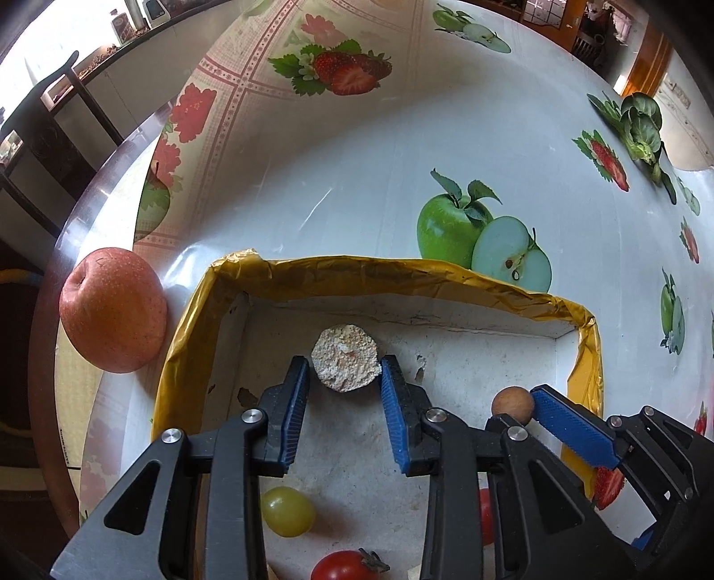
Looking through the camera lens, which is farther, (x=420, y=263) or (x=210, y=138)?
(x=210, y=138)

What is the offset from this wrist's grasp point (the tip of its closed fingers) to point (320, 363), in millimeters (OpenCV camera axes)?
(-10, -5, -15)

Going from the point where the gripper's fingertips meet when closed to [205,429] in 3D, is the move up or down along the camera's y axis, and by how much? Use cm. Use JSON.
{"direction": "down", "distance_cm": 2.7}

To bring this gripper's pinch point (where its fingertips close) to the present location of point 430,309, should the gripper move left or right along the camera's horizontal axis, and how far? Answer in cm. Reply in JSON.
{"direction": "right", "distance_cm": 4.0}

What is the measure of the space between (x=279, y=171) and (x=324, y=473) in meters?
0.174

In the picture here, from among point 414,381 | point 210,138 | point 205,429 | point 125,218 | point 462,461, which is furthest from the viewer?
point 125,218

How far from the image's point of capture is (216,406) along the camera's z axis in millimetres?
111

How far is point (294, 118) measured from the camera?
161 millimetres

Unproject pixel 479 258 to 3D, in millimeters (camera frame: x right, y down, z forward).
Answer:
(77, -19, 141)

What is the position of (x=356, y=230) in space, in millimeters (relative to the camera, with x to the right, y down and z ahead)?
(7, -35, 149)

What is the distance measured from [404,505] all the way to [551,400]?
86mm

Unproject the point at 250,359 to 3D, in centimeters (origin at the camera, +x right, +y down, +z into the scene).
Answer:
(-4.6, 3.3, 13.0)

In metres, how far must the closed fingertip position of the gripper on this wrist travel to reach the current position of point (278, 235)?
0.081

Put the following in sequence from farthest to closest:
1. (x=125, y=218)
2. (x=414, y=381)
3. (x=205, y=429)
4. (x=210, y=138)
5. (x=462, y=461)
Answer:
1. (x=125, y=218)
2. (x=210, y=138)
3. (x=414, y=381)
4. (x=205, y=429)
5. (x=462, y=461)

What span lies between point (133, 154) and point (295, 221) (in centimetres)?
34.5

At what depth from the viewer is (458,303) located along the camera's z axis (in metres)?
0.116

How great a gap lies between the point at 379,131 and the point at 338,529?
233mm

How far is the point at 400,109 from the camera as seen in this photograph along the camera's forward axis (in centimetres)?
15.8

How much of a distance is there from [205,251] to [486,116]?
0.718ft

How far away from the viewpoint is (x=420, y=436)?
72 millimetres

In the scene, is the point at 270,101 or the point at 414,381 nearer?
the point at 414,381

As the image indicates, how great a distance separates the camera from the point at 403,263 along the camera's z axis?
0.336 feet

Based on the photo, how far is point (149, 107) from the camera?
15.76 inches

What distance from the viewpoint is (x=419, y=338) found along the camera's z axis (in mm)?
131

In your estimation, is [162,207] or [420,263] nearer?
[420,263]

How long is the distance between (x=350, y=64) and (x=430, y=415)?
9.27 inches

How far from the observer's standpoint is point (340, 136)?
0.159m
